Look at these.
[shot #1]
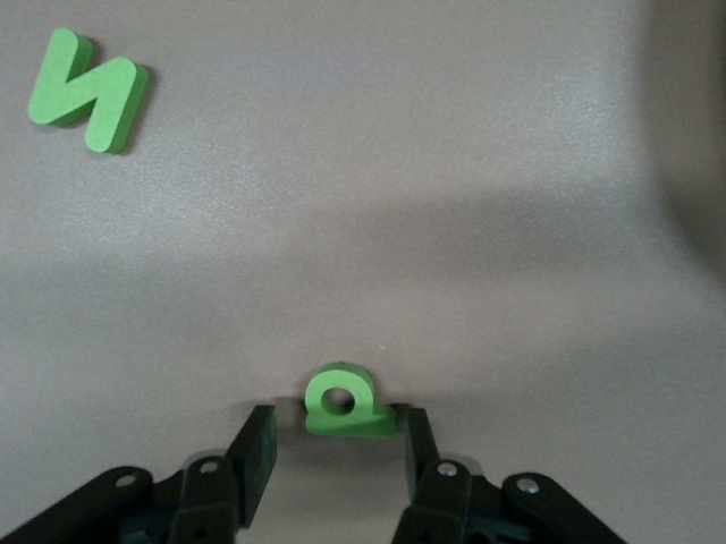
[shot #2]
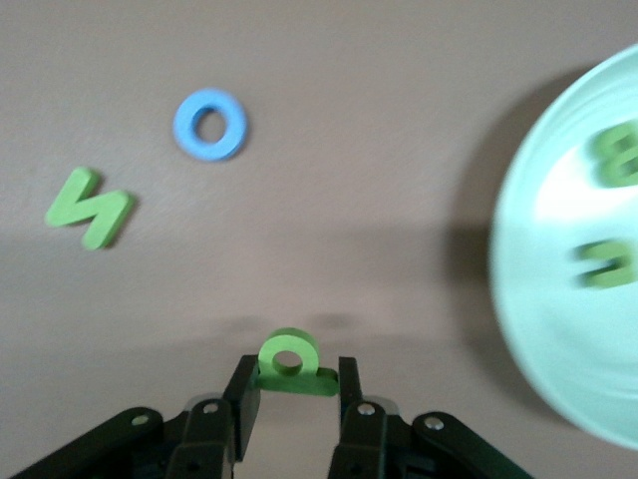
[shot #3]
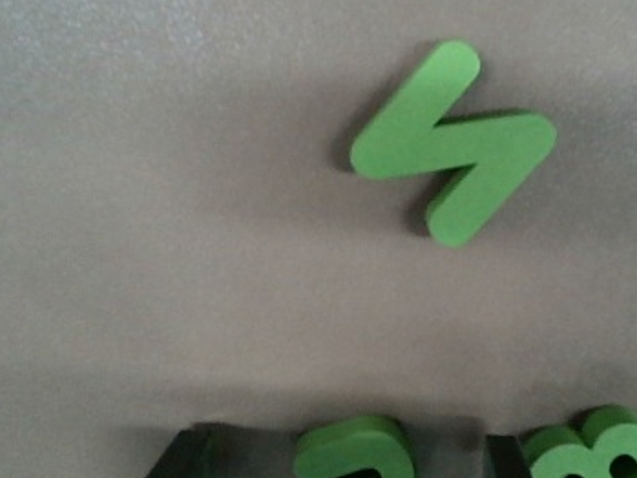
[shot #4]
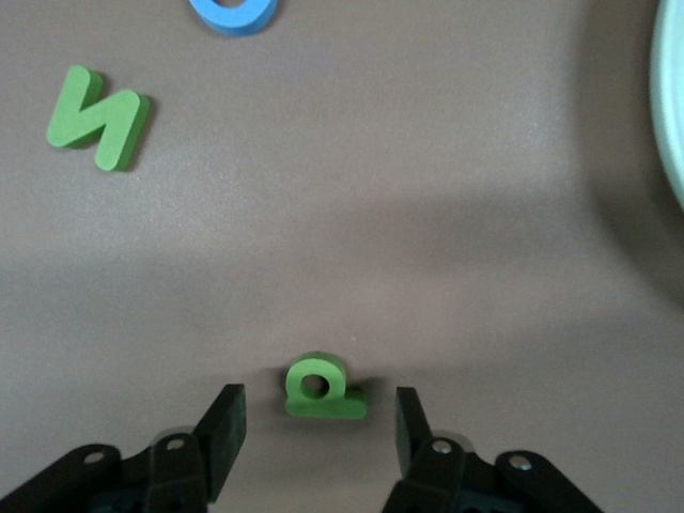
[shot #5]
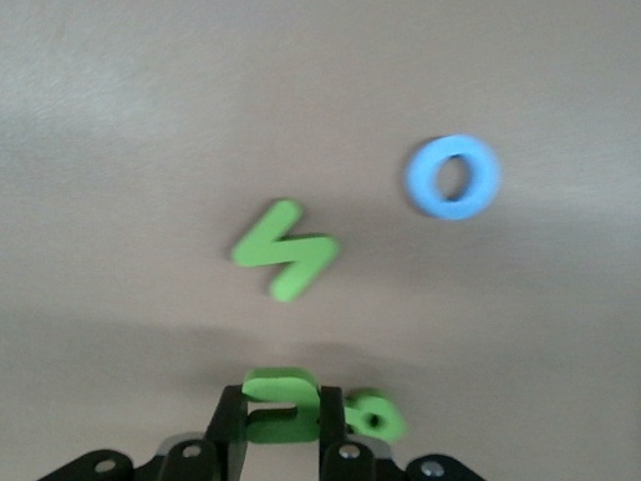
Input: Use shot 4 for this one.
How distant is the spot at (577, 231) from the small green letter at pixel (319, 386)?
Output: around 11.9 cm
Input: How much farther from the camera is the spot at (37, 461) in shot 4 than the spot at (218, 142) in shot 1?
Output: 3.2 cm
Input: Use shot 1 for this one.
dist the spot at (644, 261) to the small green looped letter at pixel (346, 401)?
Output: around 11.4 cm
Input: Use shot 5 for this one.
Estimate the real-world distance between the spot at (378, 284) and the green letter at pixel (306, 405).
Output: around 6.4 cm
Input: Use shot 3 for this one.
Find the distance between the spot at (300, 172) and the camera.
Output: around 14.4 cm
